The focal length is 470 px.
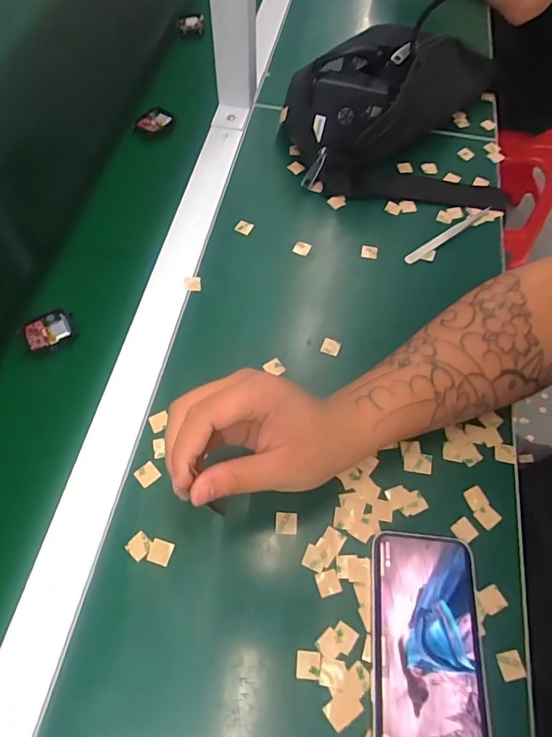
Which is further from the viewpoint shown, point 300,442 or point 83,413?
point 83,413

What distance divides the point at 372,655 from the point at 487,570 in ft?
0.340

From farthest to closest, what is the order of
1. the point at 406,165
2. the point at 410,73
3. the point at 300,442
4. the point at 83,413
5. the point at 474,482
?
1. the point at 83,413
2. the point at 406,165
3. the point at 410,73
4. the point at 474,482
5. the point at 300,442

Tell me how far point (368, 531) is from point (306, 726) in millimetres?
126

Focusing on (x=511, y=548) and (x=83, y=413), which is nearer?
(x=511, y=548)

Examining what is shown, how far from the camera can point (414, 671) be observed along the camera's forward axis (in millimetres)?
302

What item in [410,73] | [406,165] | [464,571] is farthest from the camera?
[406,165]

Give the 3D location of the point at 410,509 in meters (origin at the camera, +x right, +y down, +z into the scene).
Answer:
(0.102, 0.107, 0.360)

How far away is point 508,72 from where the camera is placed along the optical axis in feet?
3.224

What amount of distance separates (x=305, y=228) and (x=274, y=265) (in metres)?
0.060

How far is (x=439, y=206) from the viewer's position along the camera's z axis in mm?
520

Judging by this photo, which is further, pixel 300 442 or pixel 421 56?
pixel 421 56

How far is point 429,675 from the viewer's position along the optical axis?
11.88 inches

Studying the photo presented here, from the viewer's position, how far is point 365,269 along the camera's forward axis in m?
0.477

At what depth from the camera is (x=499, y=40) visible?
0.906 meters

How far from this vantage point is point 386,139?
1.681 ft

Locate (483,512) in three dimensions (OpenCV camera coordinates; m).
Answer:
(0.158, 0.109, 0.361)

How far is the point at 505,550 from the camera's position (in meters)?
0.348

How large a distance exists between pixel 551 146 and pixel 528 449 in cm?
94.4

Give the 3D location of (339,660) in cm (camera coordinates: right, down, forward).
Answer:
(4.1, 19.1, 30.9)

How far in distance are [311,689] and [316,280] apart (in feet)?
1.108

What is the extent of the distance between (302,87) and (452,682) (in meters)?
0.554

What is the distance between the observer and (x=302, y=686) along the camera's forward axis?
0.991 ft
